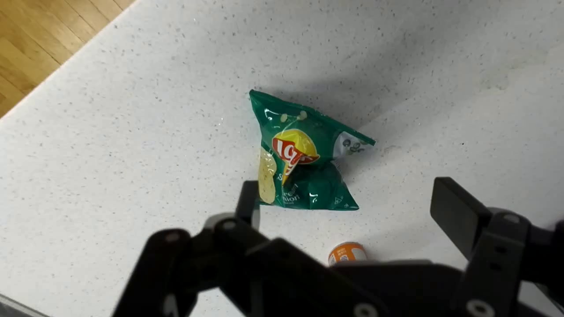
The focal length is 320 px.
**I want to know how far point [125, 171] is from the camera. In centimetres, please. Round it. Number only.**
36

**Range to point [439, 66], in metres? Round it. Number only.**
0.35

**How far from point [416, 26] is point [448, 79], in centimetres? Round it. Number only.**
8

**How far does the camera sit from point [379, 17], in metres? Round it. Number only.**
0.32

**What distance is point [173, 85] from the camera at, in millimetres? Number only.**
324

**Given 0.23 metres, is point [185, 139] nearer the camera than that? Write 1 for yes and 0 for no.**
0

